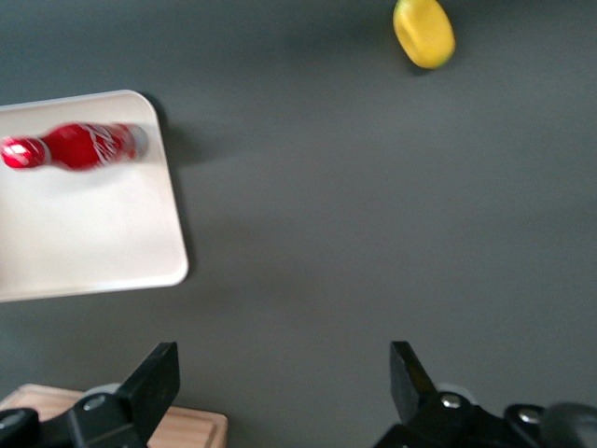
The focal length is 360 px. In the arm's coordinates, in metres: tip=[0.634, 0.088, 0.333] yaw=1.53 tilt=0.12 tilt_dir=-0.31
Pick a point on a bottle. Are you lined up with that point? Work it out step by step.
Bottle: pixel (79, 146)
Going straight down, the gripper lands at: (304, 202)
Error right in the image ≈ -0.218 m
Error up in the image ≈ 0.083 m
Image right, in the arm's axes = (cos(yaw), sin(yaw)) = (cos(1.53), sin(1.53)) = (0.041, 0.999)
Image up, in the arm's axes = (-sin(yaw), cos(yaw)) = (-0.999, 0.041)
Move = error right × image right + error up × image up = -0.218 × (0.041, 0.999) + 0.083 × (-0.999, 0.041) = (-0.092, -0.214) m
Goal = tip + move = (0.634, 0.088) + (-0.092, -0.214) = (0.542, -0.126) m
Distance to move = √((-0.092)² + (-0.214)²) = 0.233 m
Lined up (within 0.02 m)? 0.233 ≥ 0.02, so no
